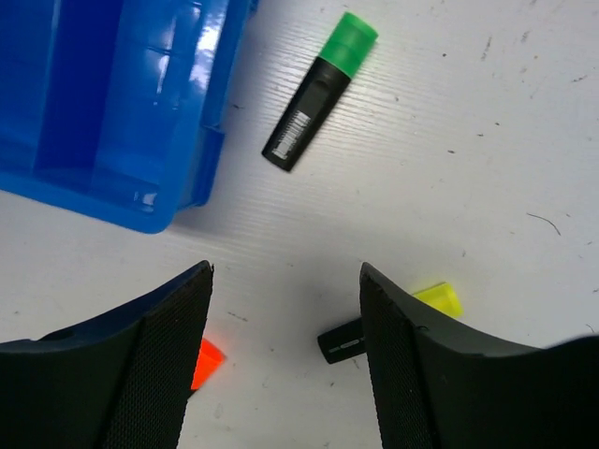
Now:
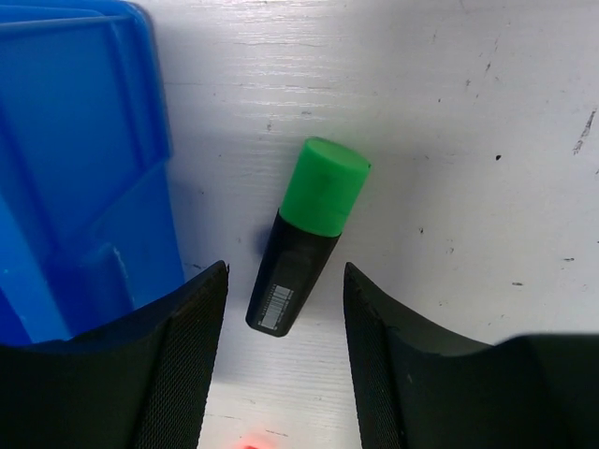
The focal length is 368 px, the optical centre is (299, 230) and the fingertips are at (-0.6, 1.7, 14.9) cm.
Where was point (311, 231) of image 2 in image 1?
[338, 67]
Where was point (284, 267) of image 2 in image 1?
[309, 95]
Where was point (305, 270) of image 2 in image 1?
[323, 100]
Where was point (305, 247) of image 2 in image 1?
[330, 78]
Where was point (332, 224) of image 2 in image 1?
[351, 67]
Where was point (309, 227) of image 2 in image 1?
[337, 64]
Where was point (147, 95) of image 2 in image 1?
out of view
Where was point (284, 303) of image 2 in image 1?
[300, 130]
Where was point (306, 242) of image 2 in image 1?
[332, 74]
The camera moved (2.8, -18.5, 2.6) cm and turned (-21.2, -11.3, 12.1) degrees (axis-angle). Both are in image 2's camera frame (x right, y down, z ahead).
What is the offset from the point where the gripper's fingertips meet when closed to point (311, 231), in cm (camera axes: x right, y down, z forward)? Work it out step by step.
Same point in image 1: (338, 67)
Lens distortion: small
With the camera's turn undone = (338, 67) rotated by (21.2, 11.3, -12.1) degrees = (372, -167)
Disparity in y = -167 - 231 = -398 px
Pixels from centre = -167 - 230 = -397 px
Depth = (focal length * move down - pixels from centre * move ahead) / disparity = (368 * (-18.5) - (-397) * 2.6) / (-398) = (-6808 - (-1032.2)) / (-398) = -5775.8 / (-398) = 14.5 cm
Right of the camera = (x - centre x) * depth / focal length = (311 - 299) * 14.5 / 368 = 0.5 cm
Down from the camera = (y - centre y) * depth / focal length = (231 - 230) * 14.5 / 368 = 0.0 cm
Offset = (right, down, depth) - fingertips = (0.5, 0.0, 14.5) - (-0.6, 1.7, 14.9) = (1.1, -1.7, -0.4) cm
Would closing now pinch that exact spot? maybe
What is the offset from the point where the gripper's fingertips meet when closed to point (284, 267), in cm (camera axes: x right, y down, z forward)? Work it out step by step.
Same point in image 1: (309, 95)
Lens distortion: small
With the camera's turn undone = (309, 95) rotated by (21.2, 11.3, -12.1) degrees = (341, -106)
Disparity in y = -106 - 267 = -373 px
Pixels from centre = -106 - 230 = -336 px
Depth = (focal length * move down - pixels from centre * move ahead) / disparity = (368 * (-18.5) - (-336) * 2.6) / (-373) = (-6808 - (-873.6)) / (-373) = -5934.4 / (-373) = 15.9 cm
Right of the camera = (x - centre x) * depth / focal length = (284 - 299) * 15.9 / 368 = -0.6 cm
Down from the camera = (y - centre y) * depth / focal length = (267 - 230) * 15.9 / 368 = 1.6 cm
Offset = (right, down, depth) - fingertips = (-0.6, 1.6, 15.9) - (-0.6, 1.7, 14.9) = (0.0, -0.1, 1.0) cm
Would closing now pinch that exact spot? maybe
